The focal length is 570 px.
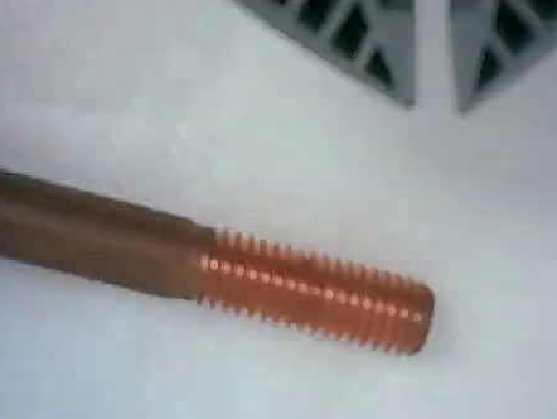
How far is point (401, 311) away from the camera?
0.438ft

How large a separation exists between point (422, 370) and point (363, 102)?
0.241 ft

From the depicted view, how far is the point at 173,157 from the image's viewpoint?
16.0 centimetres

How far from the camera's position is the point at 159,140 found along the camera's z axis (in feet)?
0.53

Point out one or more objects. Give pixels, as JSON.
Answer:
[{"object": "copper bolt", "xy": [143, 250]}]

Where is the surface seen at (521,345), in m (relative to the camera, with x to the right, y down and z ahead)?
(0.062, 0.035, 0.148)

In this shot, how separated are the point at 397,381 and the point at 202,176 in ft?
0.25

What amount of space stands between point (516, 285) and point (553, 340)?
0.02 metres

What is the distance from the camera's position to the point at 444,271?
15.1 cm

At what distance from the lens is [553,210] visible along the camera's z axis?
153mm

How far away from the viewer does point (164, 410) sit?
148mm

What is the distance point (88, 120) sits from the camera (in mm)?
163

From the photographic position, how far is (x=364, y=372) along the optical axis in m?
0.15

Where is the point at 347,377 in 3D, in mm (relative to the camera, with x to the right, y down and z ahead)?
(18, 44, 148)
